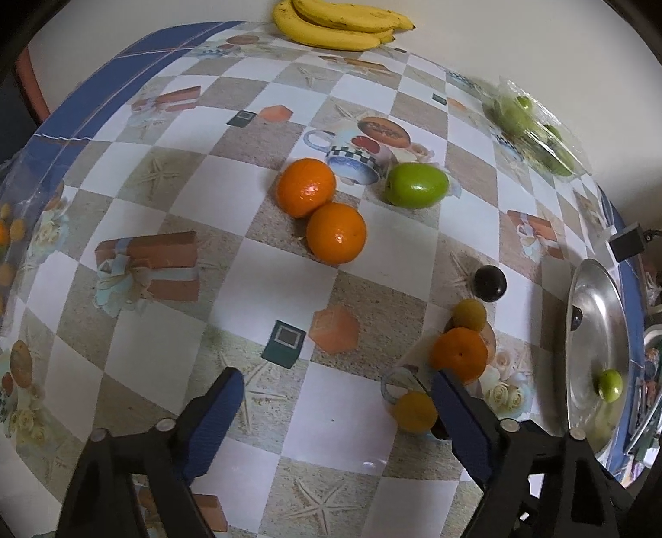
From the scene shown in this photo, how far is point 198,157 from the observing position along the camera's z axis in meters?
0.185

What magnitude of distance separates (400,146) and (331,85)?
11.1 cm

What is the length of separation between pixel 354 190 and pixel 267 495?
21.7cm

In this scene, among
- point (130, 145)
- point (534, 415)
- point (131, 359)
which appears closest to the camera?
point (131, 359)

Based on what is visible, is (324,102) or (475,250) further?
(324,102)

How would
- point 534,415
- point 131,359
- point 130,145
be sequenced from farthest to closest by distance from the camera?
point 130,145, point 534,415, point 131,359

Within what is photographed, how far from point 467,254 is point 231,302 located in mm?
178

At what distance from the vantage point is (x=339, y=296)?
0.164m

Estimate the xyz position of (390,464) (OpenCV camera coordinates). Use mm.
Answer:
(37, 121, 130)

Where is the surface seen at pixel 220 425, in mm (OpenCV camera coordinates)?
(-40, 54, 76)

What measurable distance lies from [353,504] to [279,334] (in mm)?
121

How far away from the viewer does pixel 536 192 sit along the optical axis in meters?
0.250

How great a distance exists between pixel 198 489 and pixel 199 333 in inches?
3.99

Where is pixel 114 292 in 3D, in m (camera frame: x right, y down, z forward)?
(-0.149, 0.011, 0.138)

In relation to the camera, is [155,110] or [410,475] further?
[155,110]

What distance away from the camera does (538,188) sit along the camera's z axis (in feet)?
0.832

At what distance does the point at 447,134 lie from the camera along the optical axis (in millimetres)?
244

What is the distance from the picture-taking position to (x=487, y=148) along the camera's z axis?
0.827ft

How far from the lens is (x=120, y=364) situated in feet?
0.404

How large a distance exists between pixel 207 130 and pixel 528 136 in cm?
39.6

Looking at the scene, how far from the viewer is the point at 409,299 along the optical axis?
0.171 m

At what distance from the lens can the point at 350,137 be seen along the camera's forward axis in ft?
0.705
